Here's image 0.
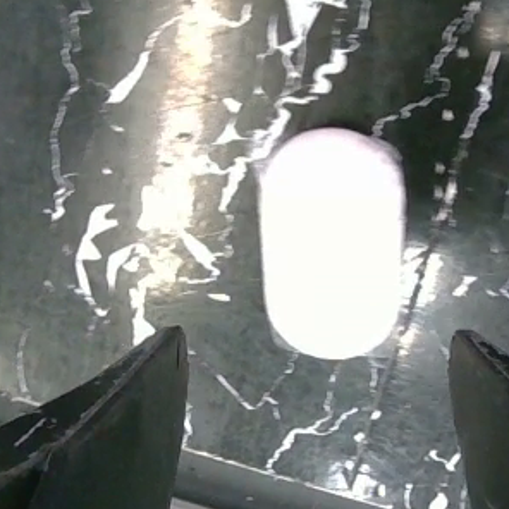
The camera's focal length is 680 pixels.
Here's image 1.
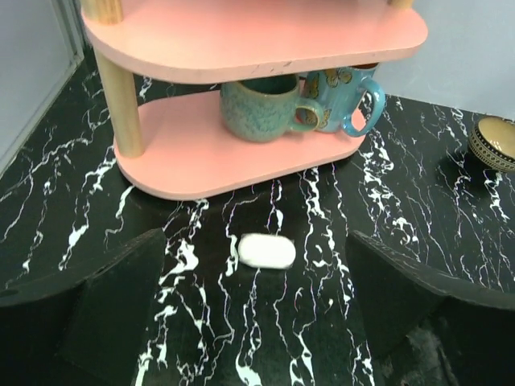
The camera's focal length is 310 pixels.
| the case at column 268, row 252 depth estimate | 14 inches |
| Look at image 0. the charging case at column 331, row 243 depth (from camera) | 7 inches |
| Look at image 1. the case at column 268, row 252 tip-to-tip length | 3 inches |
